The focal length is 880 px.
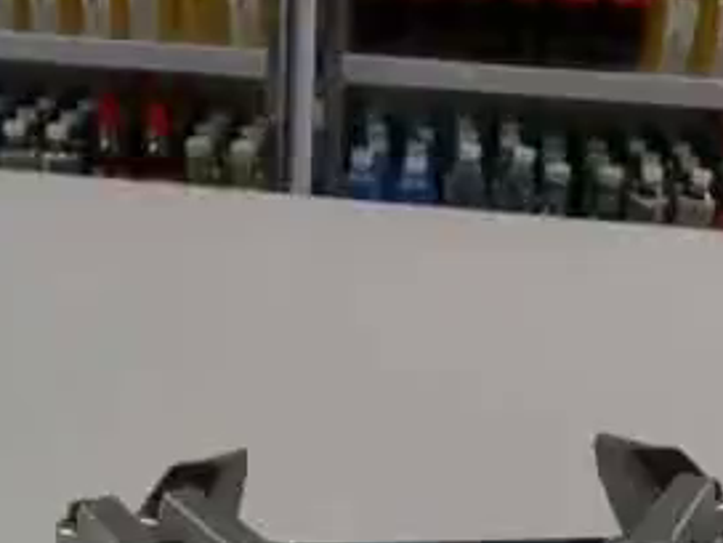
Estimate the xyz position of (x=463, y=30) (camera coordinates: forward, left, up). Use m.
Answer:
(1.290, -0.152, 0.352)

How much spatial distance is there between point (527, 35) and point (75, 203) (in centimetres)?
86.8

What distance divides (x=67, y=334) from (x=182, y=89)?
1.13 m

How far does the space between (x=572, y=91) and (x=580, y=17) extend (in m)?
0.11

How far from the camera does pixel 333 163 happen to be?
52.92 inches

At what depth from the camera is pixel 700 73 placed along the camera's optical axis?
4.147ft

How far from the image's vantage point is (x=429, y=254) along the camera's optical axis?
0.55 m

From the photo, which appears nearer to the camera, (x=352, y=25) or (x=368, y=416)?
(x=368, y=416)

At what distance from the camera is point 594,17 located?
49.63 inches

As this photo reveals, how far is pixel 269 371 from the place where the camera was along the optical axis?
16.78 inches

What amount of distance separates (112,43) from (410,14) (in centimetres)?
43.4

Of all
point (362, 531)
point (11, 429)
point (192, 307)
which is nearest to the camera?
point (362, 531)

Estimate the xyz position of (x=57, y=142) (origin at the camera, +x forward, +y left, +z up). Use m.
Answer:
(1.381, 0.466, 0.198)

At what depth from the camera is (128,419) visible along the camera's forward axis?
0.39 meters

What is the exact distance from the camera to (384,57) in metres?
1.26

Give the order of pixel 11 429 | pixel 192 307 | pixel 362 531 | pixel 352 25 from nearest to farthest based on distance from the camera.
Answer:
pixel 362 531
pixel 11 429
pixel 192 307
pixel 352 25

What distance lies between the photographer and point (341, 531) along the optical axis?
33.3 cm

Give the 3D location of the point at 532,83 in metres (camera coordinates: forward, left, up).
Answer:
(1.269, -0.250, 0.271)

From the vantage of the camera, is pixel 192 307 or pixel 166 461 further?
pixel 192 307

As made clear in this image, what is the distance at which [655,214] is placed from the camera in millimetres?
1333

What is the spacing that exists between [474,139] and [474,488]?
42.37 inches

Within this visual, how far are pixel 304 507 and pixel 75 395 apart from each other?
128mm

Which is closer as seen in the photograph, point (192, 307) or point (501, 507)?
point (501, 507)
